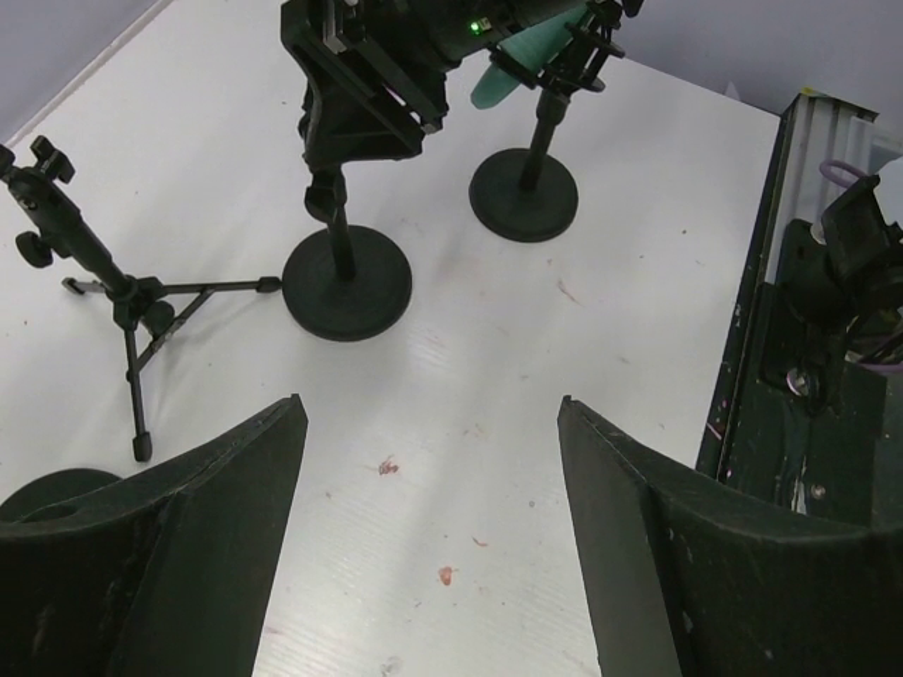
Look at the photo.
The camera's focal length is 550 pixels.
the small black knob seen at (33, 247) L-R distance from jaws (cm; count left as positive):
23.9
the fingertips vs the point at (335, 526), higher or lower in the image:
higher
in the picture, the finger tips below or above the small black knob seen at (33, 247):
below
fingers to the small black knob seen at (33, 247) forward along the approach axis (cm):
16.6
